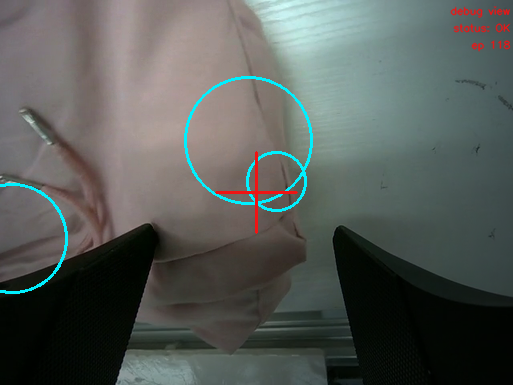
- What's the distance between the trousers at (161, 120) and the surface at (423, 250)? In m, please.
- 0.173m.
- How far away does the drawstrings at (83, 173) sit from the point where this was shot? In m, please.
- 0.169m.
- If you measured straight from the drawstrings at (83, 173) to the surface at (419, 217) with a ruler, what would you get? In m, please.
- 0.196m.
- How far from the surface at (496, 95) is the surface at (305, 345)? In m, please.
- 0.205m.
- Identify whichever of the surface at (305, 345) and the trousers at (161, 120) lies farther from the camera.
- The surface at (305, 345).
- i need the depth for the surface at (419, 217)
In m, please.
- 0.190m.
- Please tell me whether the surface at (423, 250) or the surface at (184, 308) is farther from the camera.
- The surface at (423, 250).
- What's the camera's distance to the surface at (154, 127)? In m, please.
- 0.141m.
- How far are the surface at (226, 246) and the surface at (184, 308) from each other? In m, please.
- 0.047m.
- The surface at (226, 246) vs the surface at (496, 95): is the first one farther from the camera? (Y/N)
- N.
